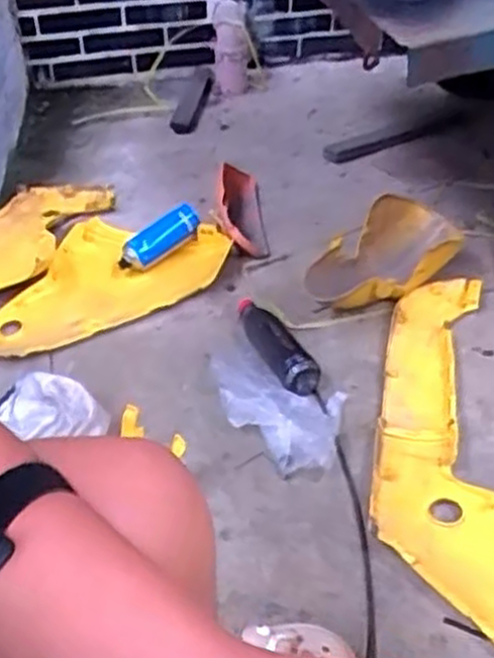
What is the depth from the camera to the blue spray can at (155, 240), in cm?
153.3
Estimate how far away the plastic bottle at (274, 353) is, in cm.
130.5
